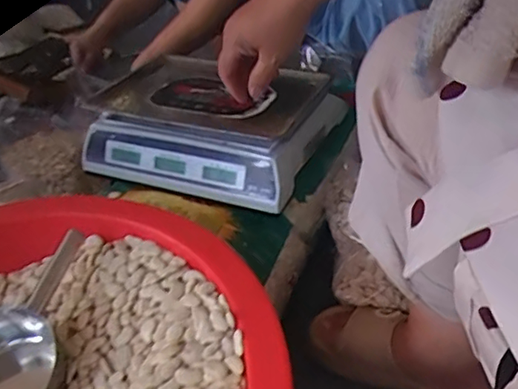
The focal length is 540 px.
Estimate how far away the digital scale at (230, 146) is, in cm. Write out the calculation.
Endpoints: (84, 102), (327, 134)
Physical size ≈ 38.2 cm
Size in the image = √((327 - 84)² + (134 - 102)²) = 245 px
Depth = focal length · physical size / size in the image = 540 · 38.2 / 245 = 84.2 cm
